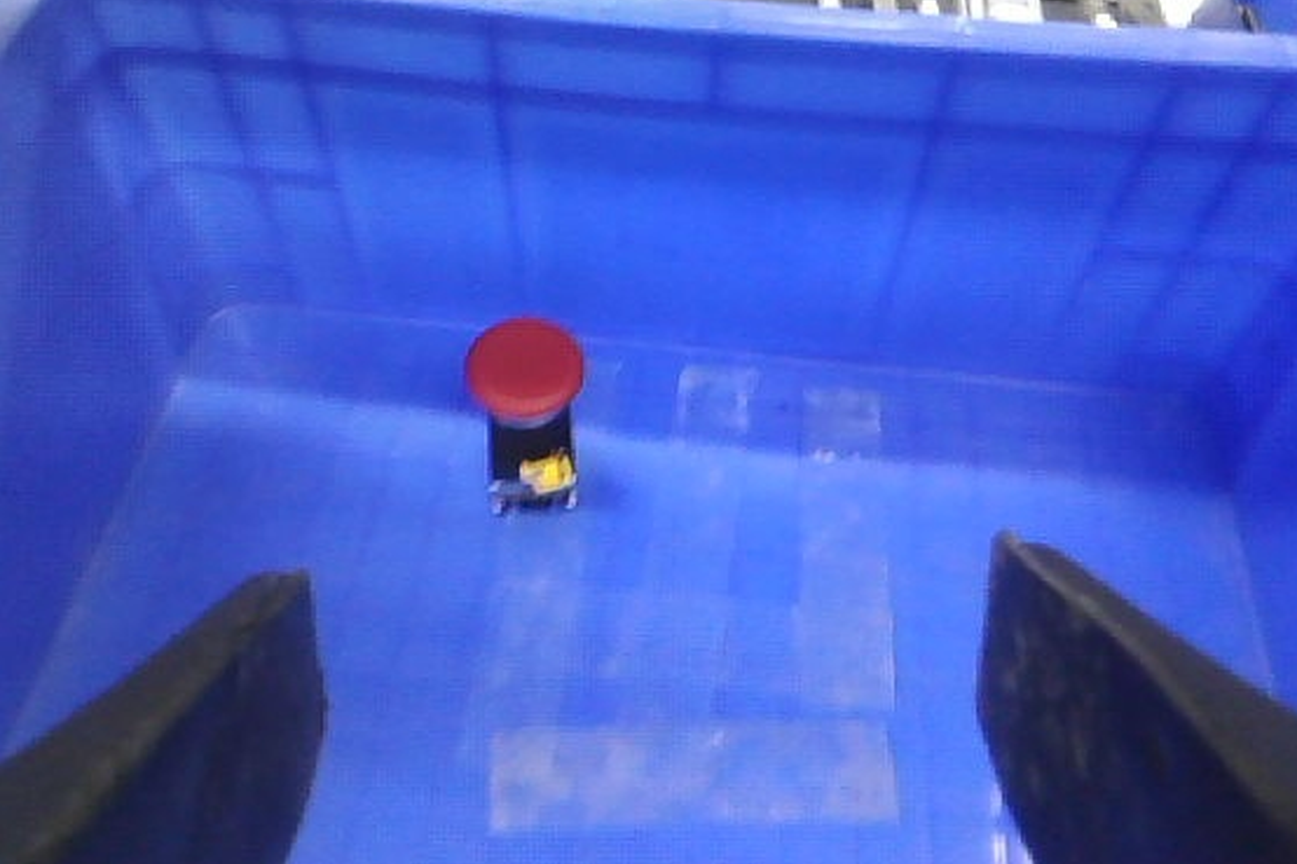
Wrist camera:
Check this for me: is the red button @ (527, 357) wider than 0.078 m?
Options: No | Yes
No
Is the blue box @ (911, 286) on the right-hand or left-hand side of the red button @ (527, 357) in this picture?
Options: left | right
right
